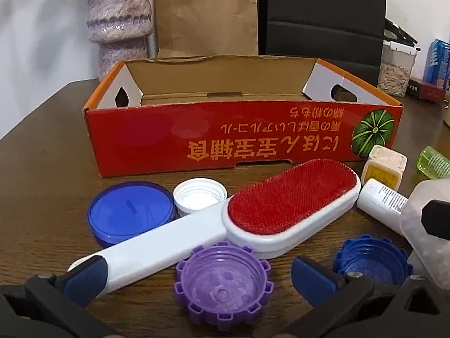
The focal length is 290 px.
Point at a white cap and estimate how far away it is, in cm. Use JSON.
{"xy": [200, 193], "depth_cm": 22.4}
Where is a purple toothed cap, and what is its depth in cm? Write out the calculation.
Position in the image: (223, 291)
Opposite edges: (177, 301), (270, 270)
Span in the image = √((270 − 177)² + (301 − 270)²) = 98 px
True span ≈ 5.4 cm
Distance from the camera = focal length × true span ÷ span in the image = 290 × 5.4 ÷ 98 = 16.0 cm
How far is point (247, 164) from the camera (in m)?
0.29
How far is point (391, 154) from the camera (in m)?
0.24
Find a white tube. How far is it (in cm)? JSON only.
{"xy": [381, 201], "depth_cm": 20.1}
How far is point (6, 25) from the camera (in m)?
0.54
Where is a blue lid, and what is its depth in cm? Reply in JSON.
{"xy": [130, 211], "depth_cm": 20.9}
